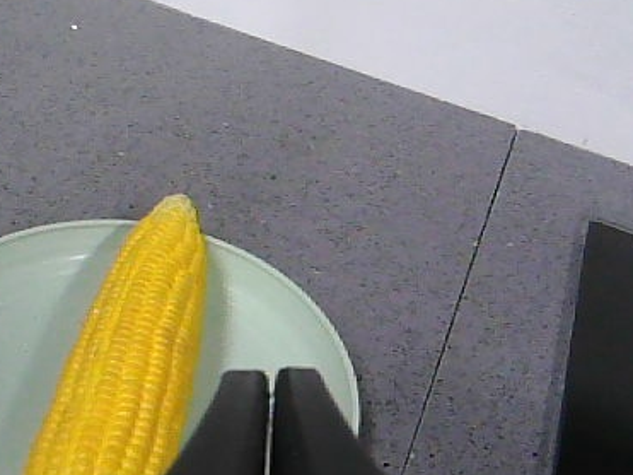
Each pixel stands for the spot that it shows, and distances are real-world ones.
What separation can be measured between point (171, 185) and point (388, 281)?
138mm

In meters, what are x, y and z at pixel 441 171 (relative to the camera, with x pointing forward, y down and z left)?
(0.566, -0.044, -0.084)

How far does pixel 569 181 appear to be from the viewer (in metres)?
0.590

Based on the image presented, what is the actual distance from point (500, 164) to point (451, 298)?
0.159 m

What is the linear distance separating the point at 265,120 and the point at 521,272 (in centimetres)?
19.7

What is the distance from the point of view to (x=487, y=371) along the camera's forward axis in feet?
1.398

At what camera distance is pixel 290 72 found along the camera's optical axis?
0.633 meters

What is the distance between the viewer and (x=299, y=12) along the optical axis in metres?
0.651

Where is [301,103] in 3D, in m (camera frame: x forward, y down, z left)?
(0.599, -0.095, 0.010)

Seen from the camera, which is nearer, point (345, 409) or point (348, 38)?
point (345, 409)

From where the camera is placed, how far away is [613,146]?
24.73 inches

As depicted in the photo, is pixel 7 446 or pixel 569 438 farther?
pixel 569 438

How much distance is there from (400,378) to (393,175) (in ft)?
0.586

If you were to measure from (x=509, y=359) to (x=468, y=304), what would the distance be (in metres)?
0.040

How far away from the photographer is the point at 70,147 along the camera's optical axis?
0.499 meters

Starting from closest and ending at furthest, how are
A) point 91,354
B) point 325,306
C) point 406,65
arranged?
1. point 91,354
2. point 325,306
3. point 406,65

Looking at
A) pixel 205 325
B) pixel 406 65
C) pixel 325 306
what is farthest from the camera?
pixel 406 65

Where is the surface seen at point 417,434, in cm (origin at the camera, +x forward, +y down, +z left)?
(38.5, 8.9, -4.6)

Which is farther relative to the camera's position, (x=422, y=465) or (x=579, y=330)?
(x=579, y=330)

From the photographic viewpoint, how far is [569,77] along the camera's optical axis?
611 millimetres

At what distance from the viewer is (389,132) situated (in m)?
0.594

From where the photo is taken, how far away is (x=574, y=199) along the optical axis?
22.58 inches

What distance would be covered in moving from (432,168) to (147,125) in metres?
0.190
